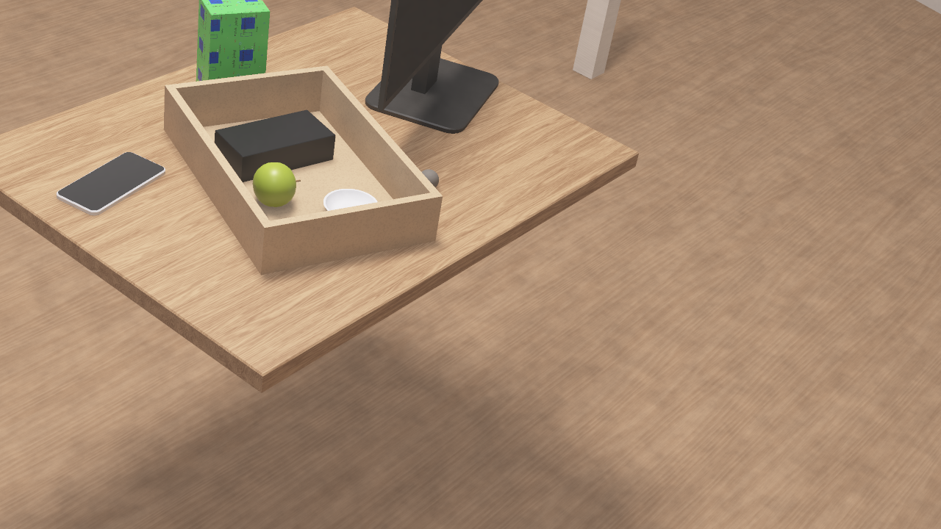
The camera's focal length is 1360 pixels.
distance camera the monitor at x=437, y=79
(a) 3.6 ft
(b) 15.4 ft
(c) 1.7 ft
(d) 7.4 ft
(d) 7.4 ft
What is the distance between the camera and the box at x=276, y=143?
(a) 27.6 ft
(b) 6.4 ft
(c) 13.3 ft
(b) 6.4 ft
Give the depth of the phone at x=110, y=184 relative to the camera.
(a) 2.7 ft
(b) 9.2 ft
(c) 4.1 ft
(d) 6.2 ft
(d) 6.2 ft
How far from the camera would you say the spot at pixel x=262, y=68 is?
(a) 6.9 ft
(b) 10.6 ft
(a) 6.9 ft
